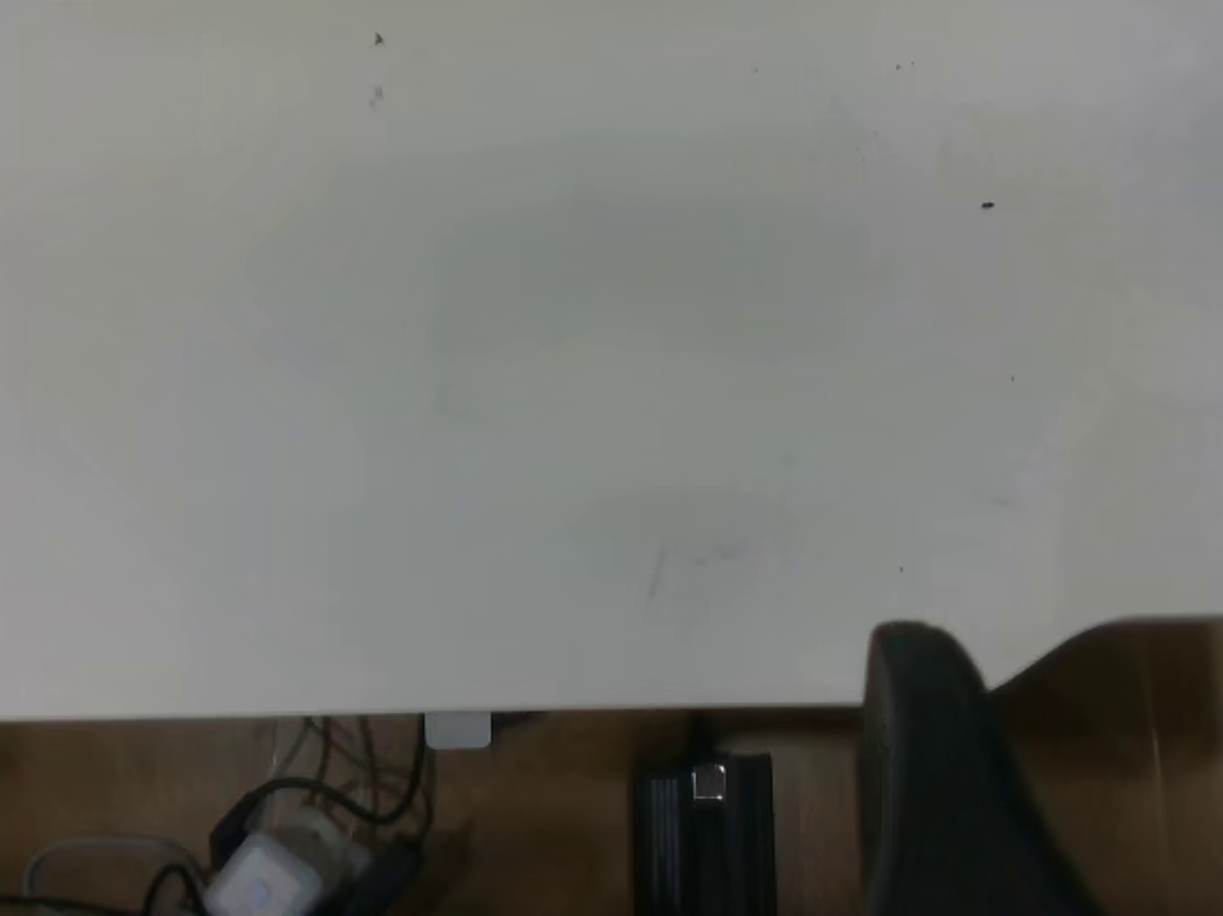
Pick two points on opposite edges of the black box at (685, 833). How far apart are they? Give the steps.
True size: about 12.3 cm
Edges: (634, 833), (773, 833)
Apparent size = 773 - 634 = 139 px
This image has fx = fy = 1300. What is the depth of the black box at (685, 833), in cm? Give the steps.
Distance = focal length * true size / apparent size = 1300 * 12.3 / 139 = 115.0 cm
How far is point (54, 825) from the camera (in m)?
1.22
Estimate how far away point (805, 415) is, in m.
0.41
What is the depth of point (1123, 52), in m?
0.43
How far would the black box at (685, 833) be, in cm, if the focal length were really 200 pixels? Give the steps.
Distance = focal length * true size / apparent size = 200 * 12.3 / 139 = 17.7 cm
